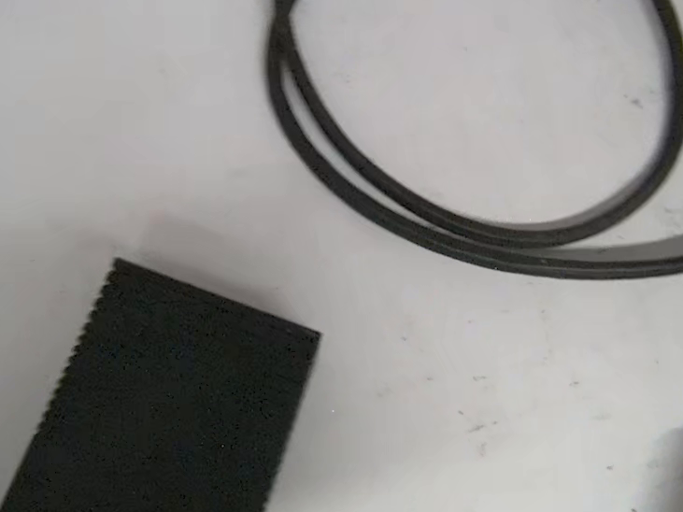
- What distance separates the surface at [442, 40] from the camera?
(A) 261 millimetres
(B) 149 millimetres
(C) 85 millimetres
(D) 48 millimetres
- (A) 261 millimetres
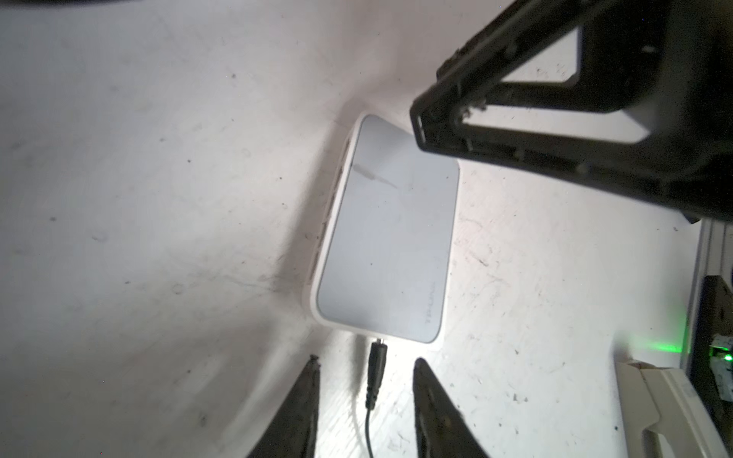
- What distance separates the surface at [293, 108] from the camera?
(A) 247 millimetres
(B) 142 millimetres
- (B) 142 millimetres
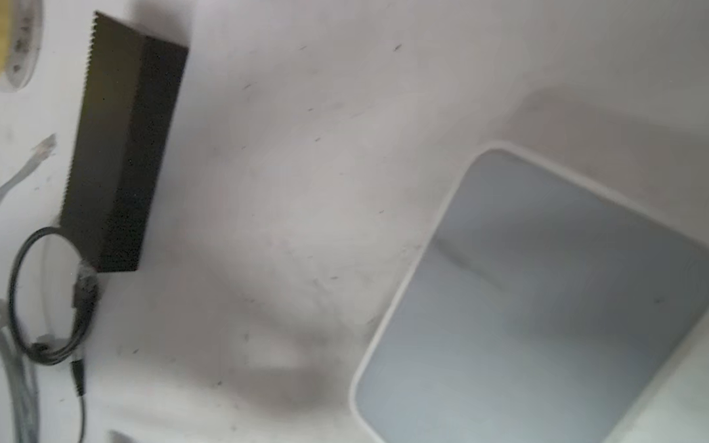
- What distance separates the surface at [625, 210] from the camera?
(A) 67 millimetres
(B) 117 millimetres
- (B) 117 millimetres
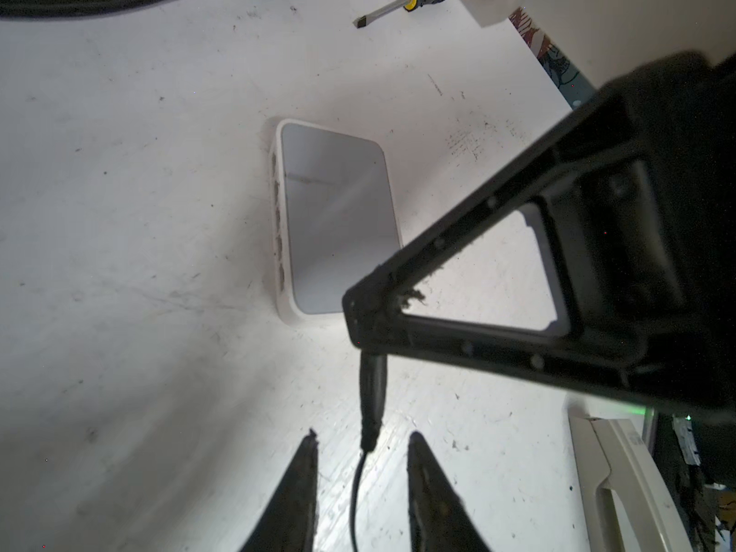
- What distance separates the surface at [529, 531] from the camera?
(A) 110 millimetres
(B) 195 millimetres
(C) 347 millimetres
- (B) 195 millimetres
